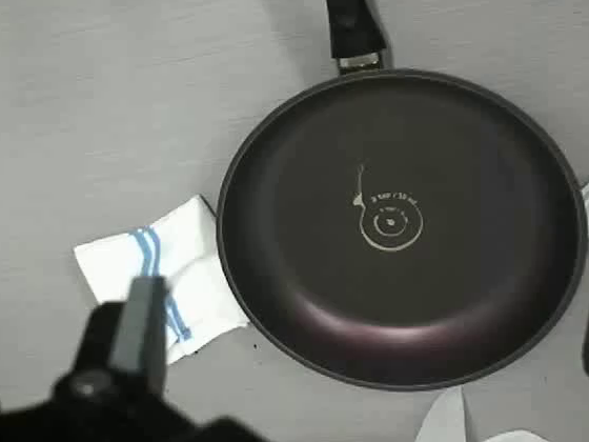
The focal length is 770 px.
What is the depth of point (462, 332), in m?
0.749
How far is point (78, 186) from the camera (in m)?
0.812
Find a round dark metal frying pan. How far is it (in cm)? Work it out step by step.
Pixel: (402, 229)
Opposite edges: (218, 239), (442, 74)
Apparent span = √((442 − 218)² + (239 − 74)²) = 278 px
True span ≈ 25.5 cm
Distance = focal length × true span / apparent span = 770 × 25.5 / 278 = 70.6 cm
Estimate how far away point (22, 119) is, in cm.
79.3
